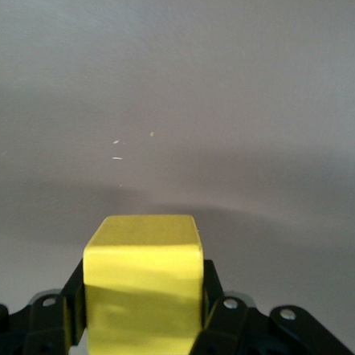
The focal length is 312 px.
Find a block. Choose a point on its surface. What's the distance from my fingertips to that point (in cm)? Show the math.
Where the fingertips would meet: at (149, 276), depth ≈ 16.4 cm
Block: at (144, 277), depth ≈ 12.9 cm
Forward = object depth - fingertip depth = 12.9 - 16.4 = -3.5 cm
Right of the fingertips ≈ 0.0 cm
Down from the fingertips ≈ -1.2 cm
Distance = √(forward² + right² + down²) = √((-3.5)² + 0.0² + (-1.2)²) = 3.7 cm
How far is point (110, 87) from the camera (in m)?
0.221
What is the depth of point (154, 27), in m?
0.210
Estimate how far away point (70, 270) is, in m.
0.259
